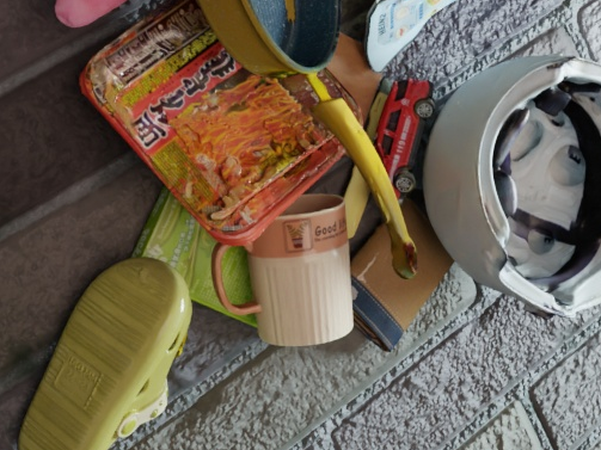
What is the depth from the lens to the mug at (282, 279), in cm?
88.2
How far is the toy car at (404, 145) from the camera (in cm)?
96.7
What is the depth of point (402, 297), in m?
0.98
